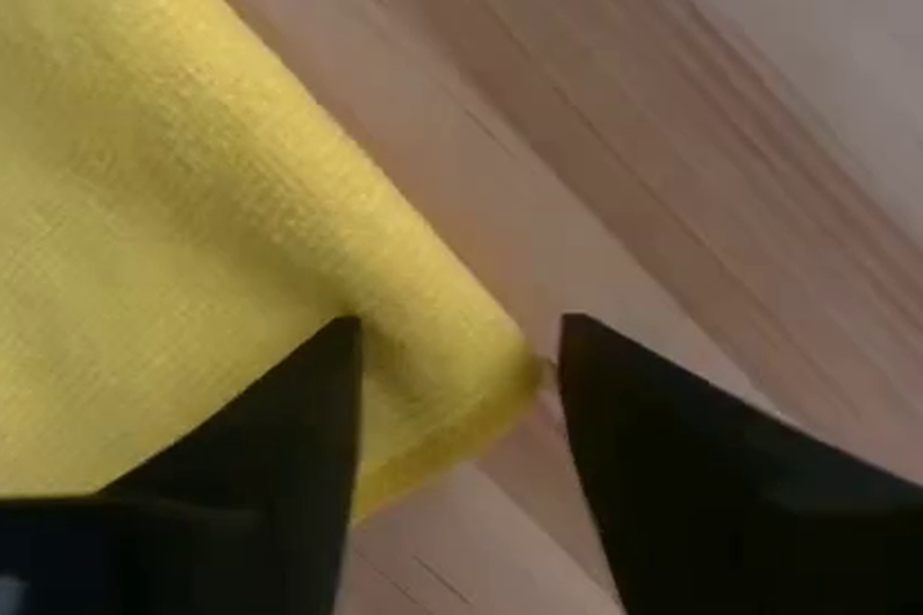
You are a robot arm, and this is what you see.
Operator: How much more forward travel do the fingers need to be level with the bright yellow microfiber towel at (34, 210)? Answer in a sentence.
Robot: The fingertips would draw level with the bright yellow microfiber towel at (34, 210) after a forward move of 1.6 cm.
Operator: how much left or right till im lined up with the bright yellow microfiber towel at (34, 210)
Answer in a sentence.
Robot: Relative to the jaws, the side-to-side position of the bright yellow microfiber towel at (34, 210) is 7.1 cm left.
